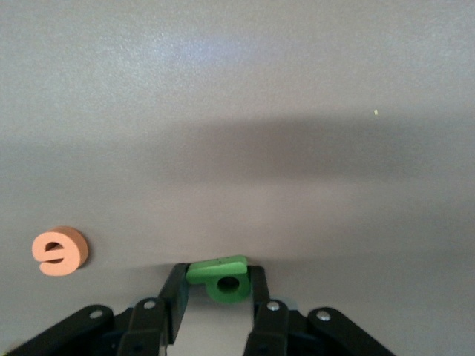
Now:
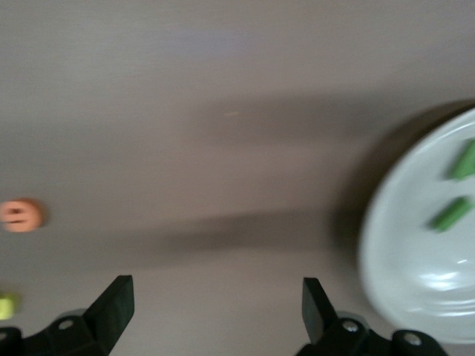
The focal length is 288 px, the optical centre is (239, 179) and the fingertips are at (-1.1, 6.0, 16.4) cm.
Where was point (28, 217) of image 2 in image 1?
[68, 254]
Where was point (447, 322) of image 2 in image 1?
out of view
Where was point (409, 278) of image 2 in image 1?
out of view
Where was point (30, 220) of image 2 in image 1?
[71, 258]
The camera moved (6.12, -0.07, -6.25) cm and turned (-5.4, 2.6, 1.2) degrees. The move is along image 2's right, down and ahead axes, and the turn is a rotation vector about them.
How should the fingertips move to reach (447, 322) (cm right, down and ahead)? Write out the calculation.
Same point in image 1: out of view, so can't triangulate
Depth ≈ 24.0 cm
Right of the camera ≈ 17.6 cm
Down from the camera ≈ 12.1 cm
From the fingertips = (right, down, depth) - fingertips = (17.6, 12.1, 24.0) - (-1.1, 6.0, 16.4) = (18.7, 6.1, 7.6) cm
Would the fingertips close on that exact spot? no
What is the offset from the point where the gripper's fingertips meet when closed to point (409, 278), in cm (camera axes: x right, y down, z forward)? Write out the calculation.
Same point in image 1: out of view, so can't triangulate
Depth ≈ 23.4 cm
Right of the camera ≈ 14.0 cm
Down from the camera ≈ 8.2 cm
From the fingertips = (right, down, depth) - fingertips = (14.0, 8.2, 23.4) - (-1.1, 6.0, 16.4) = (15.1, 2.2, 7.0) cm
Would the fingertips close on that exact spot? no
